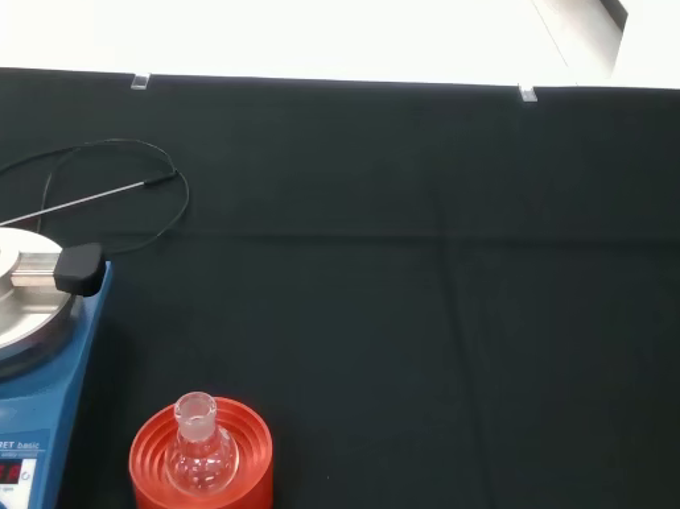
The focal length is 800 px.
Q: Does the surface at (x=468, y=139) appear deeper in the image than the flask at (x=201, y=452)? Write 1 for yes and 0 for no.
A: 1
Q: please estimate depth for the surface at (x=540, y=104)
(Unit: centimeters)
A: About 105 cm.
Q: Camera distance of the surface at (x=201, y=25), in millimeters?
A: About 2743 mm.
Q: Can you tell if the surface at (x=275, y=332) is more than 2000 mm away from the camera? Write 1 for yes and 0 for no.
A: 0
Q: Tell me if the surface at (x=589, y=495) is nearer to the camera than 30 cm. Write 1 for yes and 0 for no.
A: 0
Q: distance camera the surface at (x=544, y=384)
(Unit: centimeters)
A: About 67 cm.
